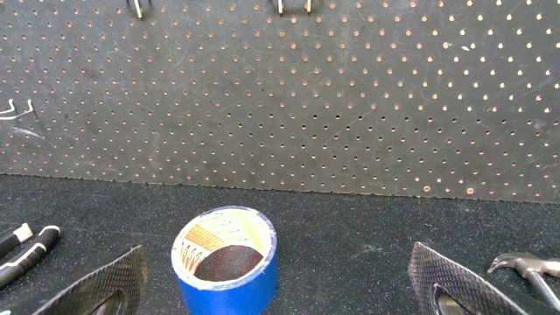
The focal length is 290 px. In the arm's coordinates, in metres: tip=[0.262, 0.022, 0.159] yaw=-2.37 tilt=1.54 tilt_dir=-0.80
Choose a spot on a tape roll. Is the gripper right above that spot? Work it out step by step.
Tape roll: at (226, 259)
Spot straight below the gripper: below the image
Gap right in the image: about -0.058 m
Gap up in the image: about 0.126 m
Image right, in the arm's axes = (cos(yaw), sin(yaw)) = (cos(-2.37), sin(-2.37)) = (-0.717, -0.697)
Image up, in the arm's axes = (-sin(yaw), cos(yaw)) = (0.697, -0.717)
Move = gap right * image right + gap up * image up = -0.058 * (-0.717, -0.697) + 0.126 * (0.697, -0.717) = (0.129, -0.050) m
Goal = tip + move = (0.262, 0.022) + (0.129, -0.050) = (0.391, -0.028) m
Distance to move = sqrt(0.129^2 + (-0.050)^2) = 0.138 m
Lined up (within 0.02 m)? 0.138 >= 0.02, so no
